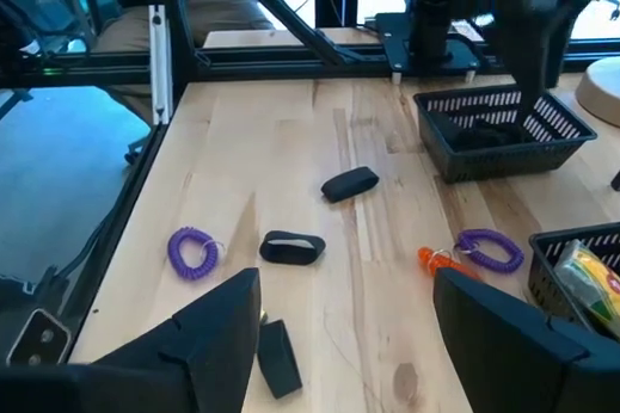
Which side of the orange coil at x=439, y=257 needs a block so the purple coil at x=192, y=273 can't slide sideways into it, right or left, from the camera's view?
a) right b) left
b) left
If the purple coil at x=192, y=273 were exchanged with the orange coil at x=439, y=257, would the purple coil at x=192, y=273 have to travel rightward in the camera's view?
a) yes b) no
a) yes
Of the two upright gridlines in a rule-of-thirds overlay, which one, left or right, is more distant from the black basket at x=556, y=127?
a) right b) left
b) left
